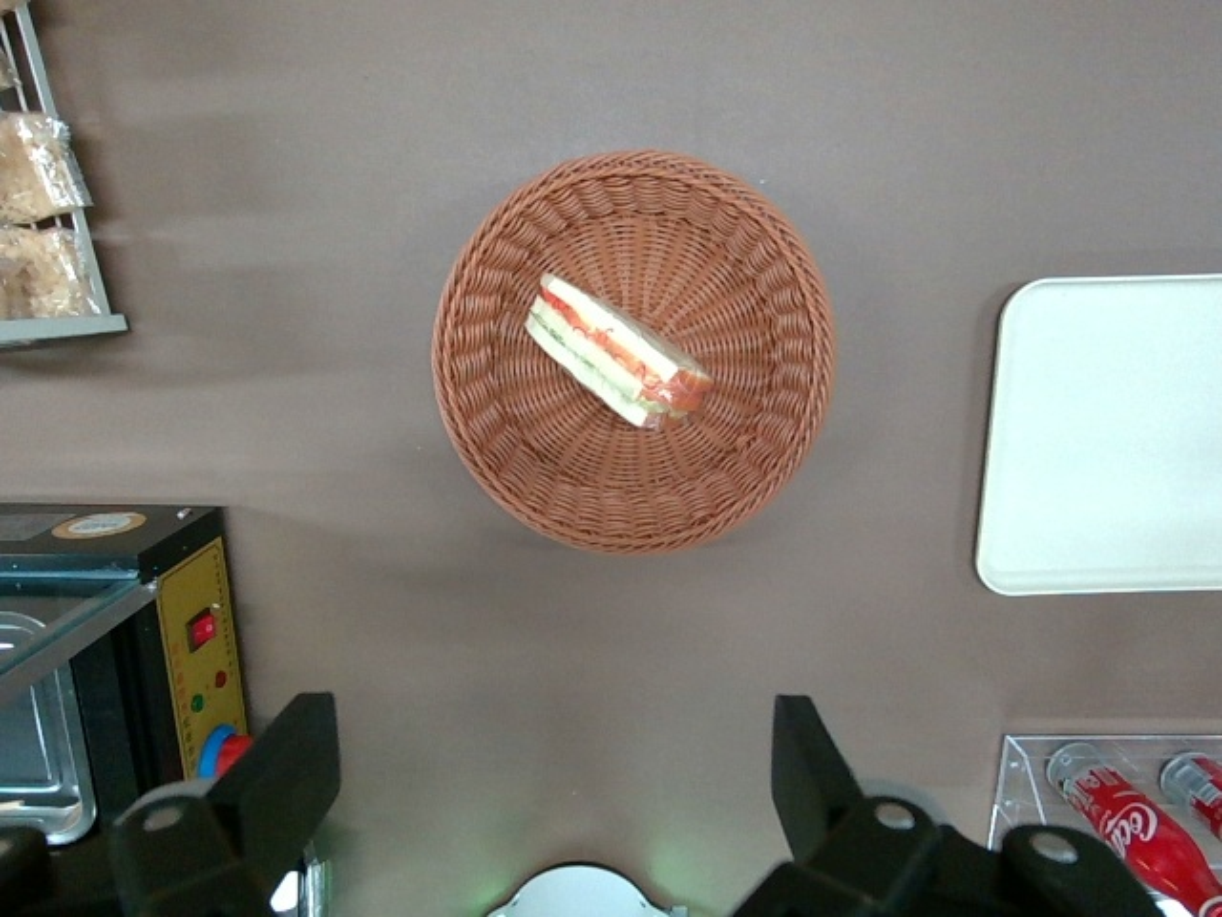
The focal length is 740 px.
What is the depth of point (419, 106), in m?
0.55
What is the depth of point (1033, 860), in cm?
9.3
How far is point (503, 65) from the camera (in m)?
0.54
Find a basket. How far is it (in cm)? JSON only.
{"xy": [659, 234], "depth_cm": 55.8}
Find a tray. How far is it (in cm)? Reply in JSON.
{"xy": [1100, 501], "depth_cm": 62.3}
